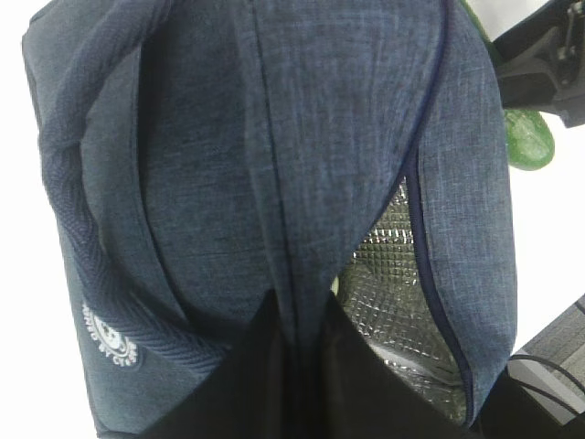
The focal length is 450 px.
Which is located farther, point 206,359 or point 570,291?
point 570,291

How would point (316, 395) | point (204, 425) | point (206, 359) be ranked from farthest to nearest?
1. point (206, 359)
2. point (316, 395)
3. point (204, 425)

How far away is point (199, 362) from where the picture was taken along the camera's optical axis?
0.129 meters

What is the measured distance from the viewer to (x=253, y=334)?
0.093 meters

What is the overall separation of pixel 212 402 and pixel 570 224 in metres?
0.405

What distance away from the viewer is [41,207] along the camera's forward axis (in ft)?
0.798

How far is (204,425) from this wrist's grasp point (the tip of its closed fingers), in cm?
5.9

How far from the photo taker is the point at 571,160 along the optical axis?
1.232 ft

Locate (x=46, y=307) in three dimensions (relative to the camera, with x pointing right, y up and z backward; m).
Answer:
(-0.136, -0.055, -0.247)

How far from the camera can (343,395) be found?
0.073 m

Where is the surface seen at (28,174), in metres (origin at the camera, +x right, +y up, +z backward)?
(-0.142, 0.017, -0.240)

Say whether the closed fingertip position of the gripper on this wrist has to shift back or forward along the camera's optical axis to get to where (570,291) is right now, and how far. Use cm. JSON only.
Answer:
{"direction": "forward", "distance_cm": 27.7}

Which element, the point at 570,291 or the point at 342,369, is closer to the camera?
the point at 342,369

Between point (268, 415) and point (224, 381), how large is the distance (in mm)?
12

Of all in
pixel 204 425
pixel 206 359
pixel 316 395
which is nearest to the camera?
pixel 204 425

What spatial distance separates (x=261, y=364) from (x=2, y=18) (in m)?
0.242

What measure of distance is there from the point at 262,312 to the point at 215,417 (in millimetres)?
38

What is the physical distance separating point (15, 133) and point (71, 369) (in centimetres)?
13.1

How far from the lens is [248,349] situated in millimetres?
87

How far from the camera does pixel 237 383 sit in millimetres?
76

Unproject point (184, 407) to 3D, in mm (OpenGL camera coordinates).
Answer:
(-17, -31, -69)

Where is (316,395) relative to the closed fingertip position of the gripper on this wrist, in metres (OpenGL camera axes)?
(0.002, -0.006, 0.028)

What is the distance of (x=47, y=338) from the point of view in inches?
9.76

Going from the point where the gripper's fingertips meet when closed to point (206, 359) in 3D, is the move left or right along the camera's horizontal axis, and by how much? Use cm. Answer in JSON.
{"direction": "left", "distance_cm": 2.8}

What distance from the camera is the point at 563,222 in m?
0.387

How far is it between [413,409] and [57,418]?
0.252m
